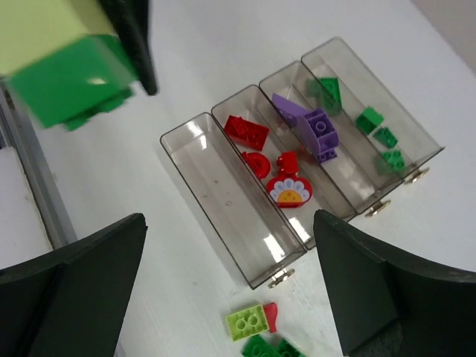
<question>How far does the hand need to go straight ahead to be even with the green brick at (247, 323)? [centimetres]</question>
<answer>1.8 cm</answer>
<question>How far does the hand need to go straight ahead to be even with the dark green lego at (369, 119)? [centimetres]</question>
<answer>27.4 cm</answer>
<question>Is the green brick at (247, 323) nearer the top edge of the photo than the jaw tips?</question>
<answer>no</answer>
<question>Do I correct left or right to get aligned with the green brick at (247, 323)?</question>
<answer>right</answer>
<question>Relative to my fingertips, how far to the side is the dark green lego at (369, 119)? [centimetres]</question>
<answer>right 20.3 cm</answer>
